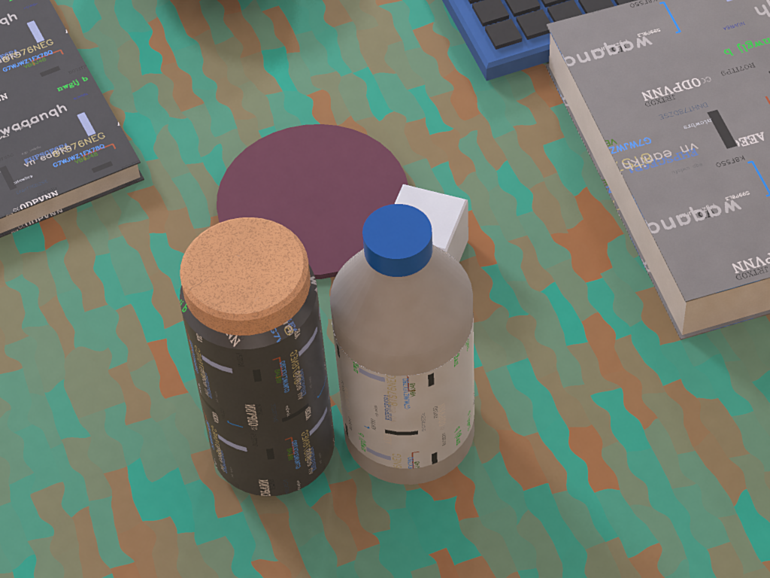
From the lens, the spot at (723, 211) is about 102.9 cm away.
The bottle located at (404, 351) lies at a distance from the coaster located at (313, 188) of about 21.7 cm.
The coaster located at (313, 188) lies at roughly 108.8 cm from the camera.
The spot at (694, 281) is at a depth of 100.4 cm.
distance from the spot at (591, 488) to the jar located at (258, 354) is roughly 19.5 cm
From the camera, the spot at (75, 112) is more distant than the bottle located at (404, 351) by 22.0 cm.
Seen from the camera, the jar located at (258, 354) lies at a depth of 87.8 cm.
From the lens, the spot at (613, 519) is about 96.5 cm away.
